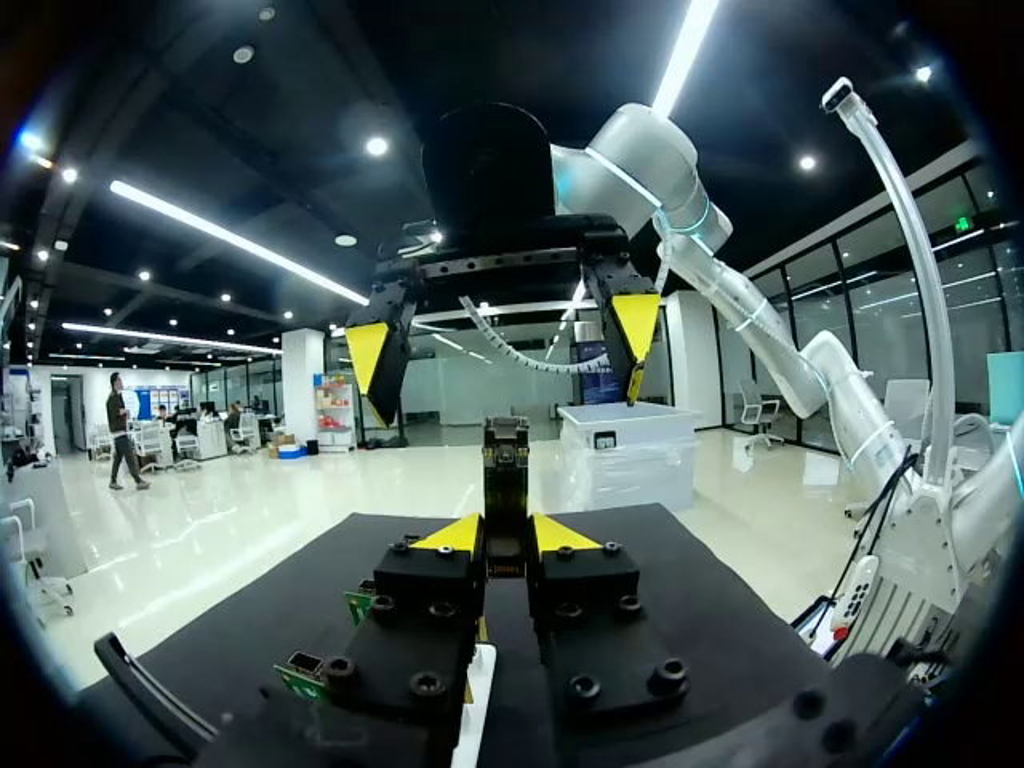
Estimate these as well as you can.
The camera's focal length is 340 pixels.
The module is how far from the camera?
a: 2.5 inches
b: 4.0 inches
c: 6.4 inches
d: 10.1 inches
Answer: b
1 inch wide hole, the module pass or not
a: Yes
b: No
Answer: a
